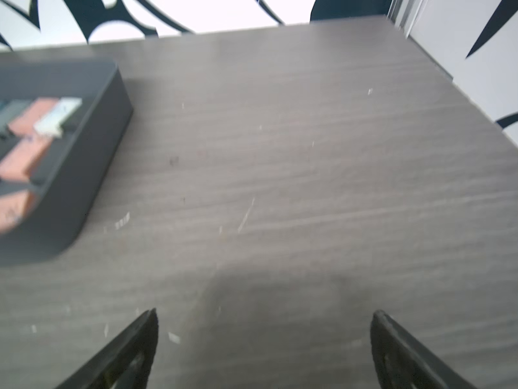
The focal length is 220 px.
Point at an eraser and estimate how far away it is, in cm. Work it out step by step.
Location: (49, 127)
Endpoints: (43, 135), (80, 98)
Size in pixels = sqrt((80 - 43)**2 + (135 - 98)**2) = 52 px
Physical size ~ 5.3 cm
Depth = focal length * physical size / size in pixels = 220 * 5.3 / 52 = 22.4 cm
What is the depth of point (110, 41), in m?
0.369
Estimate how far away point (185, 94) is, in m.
0.259
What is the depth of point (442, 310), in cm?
12.9
